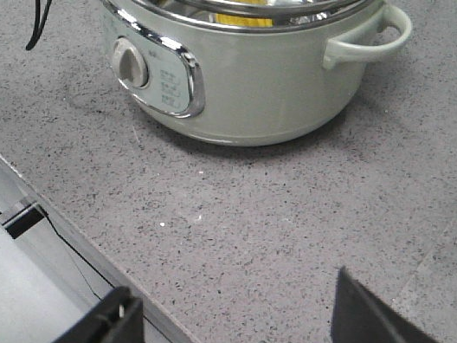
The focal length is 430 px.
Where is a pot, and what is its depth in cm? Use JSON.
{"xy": [260, 78], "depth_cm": 31.6}
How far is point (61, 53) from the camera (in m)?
0.474
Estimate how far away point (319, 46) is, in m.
0.306
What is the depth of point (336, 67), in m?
0.330
